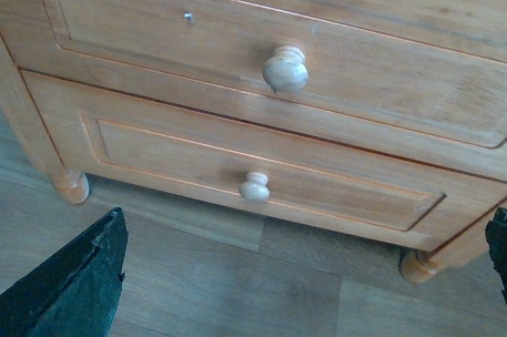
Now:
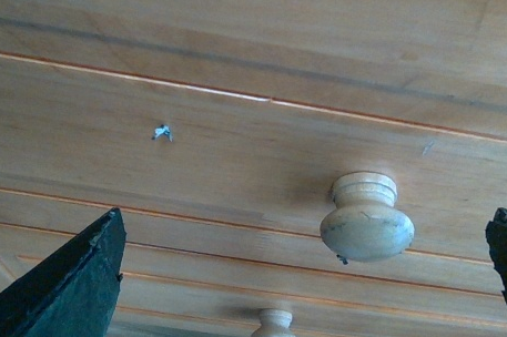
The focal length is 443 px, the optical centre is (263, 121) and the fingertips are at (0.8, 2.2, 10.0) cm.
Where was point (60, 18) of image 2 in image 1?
out of view
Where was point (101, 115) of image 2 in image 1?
[159, 7]
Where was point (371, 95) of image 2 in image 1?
out of view
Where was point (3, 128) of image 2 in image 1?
[112, 15]
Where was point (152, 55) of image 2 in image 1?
out of view
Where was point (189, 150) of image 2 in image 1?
[200, 29]
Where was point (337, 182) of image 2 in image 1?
[274, 50]
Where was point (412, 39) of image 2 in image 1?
out of view
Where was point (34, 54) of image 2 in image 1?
out of view
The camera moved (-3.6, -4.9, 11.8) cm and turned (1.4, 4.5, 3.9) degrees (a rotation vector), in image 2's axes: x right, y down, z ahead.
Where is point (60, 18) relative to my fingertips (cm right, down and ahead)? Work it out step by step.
Same point in image 1: out of view, so can't triangulate
Depth ≈ 8.7 cm
Right of the camera = (x − centre x) × depth ÷ focal length = (60 − 263) × 8.7 ÷ 443 = -4.0 cm
Down from the camera = (y − centre y) × depth ÷ focal length = (18 − 121) × 8.7 ÷ 443 = -2.0 cm
Offset = (right, down, depth) − fingertips = (-4.0, -2.0, 8.7) − (0.8, 2.2, 10.0) = (-4.8, -4.2, -1.3) cm
Is that point where the fingertips would close? no
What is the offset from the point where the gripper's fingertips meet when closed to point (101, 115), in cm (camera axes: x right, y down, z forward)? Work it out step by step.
Same point in image 1: (159, 7)
Lens distortion: small
Without the rotation = (159, 7) rotated by (-1.4, -4.5, -3.9) degrees = (115, 25)
Shift in y = 25 − 115 = -90 px
Pixels from centre = 25 − 121 = -96 px
Depth = (focal length × move down − pixels from centre × move ahead) ÷ shift = (443 × (-4.9) − (-96) × 11.8) ÷ (-90) = (-2170.7 − (-1132.8)) ÷ (-90) = -1037.9 ÷ (-90) = 11.5 cm
Right of the camera = (x − centre x) × depth ÷ focal length = (101 − 263) × 11.5 ÷ 443 = -4.2 cm
Down from the camera = (y − centre y) × depth ÷ focal length = (115 − 121) × 11.5 ÷ 443 = -0.2 cm
Offset = (right, down, depth) − fingertips = (-4.2, -0.2, 11.5) − (0.8, 2.2, 10.0) = (-5.0, -2.4, 1.5) cm
Is that point where the fingertips would close? no
